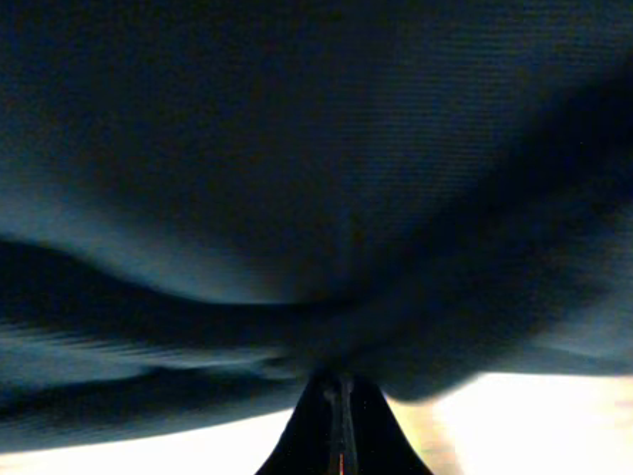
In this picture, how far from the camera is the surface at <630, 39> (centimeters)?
7.0 cm
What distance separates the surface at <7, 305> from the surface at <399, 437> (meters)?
0.084 m
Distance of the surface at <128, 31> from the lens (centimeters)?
6.4 cm
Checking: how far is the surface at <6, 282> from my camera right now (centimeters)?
9.7 cm
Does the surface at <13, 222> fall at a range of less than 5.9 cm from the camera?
No
